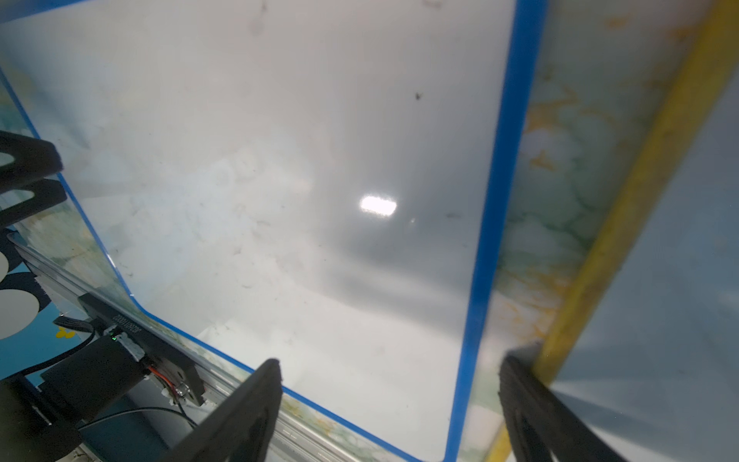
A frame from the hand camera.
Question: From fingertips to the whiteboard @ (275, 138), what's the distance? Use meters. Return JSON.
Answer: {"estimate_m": 0.09}

